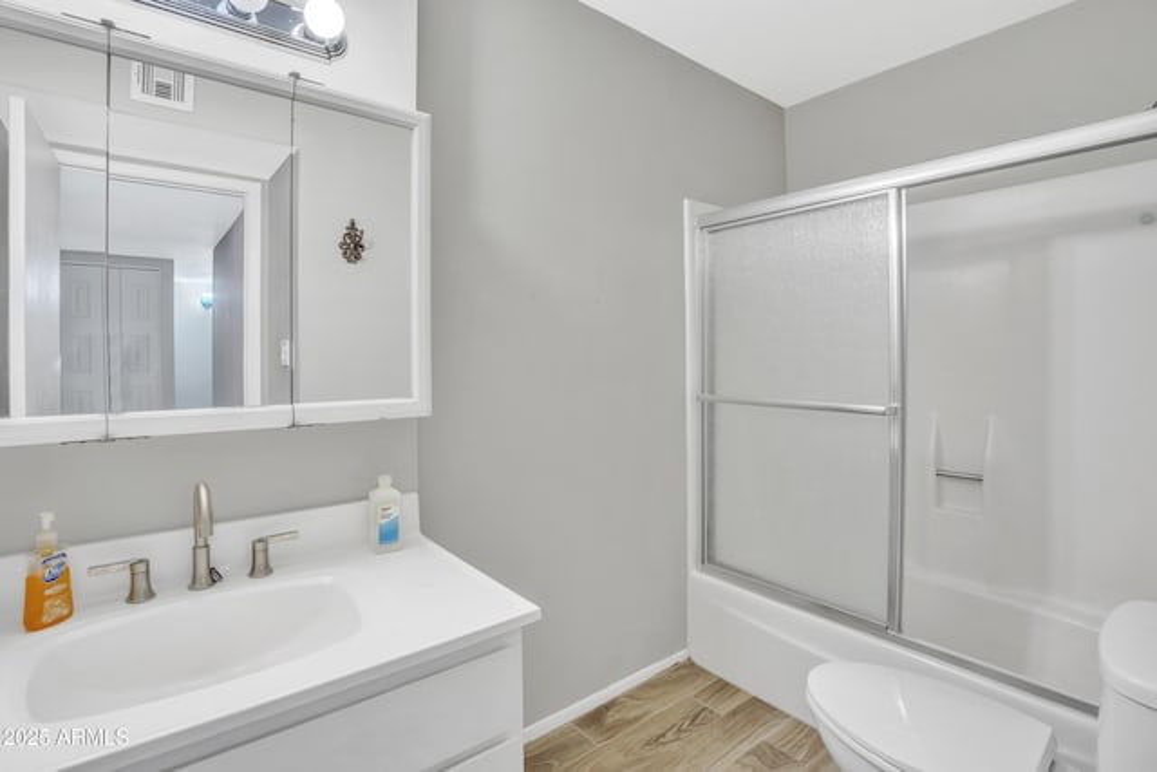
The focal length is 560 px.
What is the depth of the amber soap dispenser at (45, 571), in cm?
96.6
